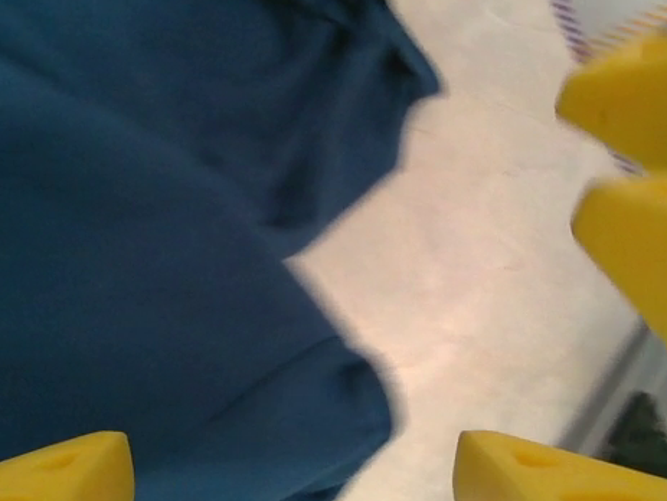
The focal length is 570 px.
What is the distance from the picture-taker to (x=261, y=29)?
275 mm

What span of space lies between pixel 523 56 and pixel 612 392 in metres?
0.276

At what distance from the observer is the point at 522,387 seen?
37.5 centimetres

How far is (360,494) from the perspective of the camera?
27.3 cm

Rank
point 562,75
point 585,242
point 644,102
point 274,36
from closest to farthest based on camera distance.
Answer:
point 585,242, point 644,102, point 274,36, point 562,75

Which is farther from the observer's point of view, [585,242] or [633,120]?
[633,120]

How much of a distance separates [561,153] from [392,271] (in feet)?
0.788

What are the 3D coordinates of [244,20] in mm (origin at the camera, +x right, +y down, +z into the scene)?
(-43, -111, 271)

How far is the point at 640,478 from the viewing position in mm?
75

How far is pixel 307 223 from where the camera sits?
0.264 metres

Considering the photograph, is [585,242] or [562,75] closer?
[585,242]

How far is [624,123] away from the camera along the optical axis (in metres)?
0.184

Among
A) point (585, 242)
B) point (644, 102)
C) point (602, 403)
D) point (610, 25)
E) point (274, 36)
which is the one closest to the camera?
point (585, 242)

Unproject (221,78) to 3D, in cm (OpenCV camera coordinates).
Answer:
(-5.1, -7.8, 25.2)

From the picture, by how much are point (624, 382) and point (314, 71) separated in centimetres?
36.0

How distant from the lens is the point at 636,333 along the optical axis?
0.501 m

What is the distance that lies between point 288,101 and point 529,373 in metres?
0.242

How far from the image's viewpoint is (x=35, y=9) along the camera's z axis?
0.193 meters

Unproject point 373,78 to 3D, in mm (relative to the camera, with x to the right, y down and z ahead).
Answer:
(22, -94, 311)

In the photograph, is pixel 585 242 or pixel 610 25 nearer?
pixel 585 242

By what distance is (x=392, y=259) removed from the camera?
323 mm

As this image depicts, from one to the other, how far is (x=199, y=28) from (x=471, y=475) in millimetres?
230

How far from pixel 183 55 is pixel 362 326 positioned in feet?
0.519
